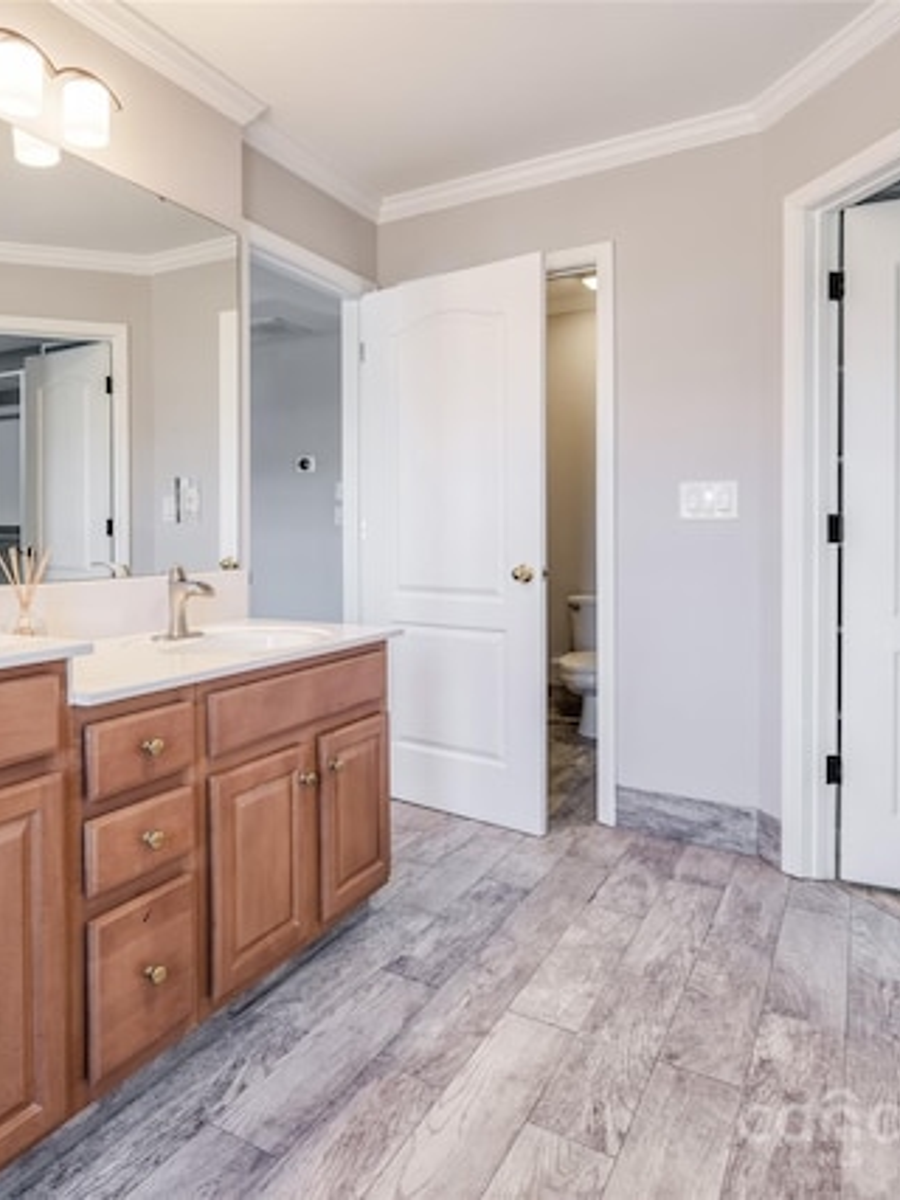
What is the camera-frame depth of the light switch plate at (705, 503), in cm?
274.2
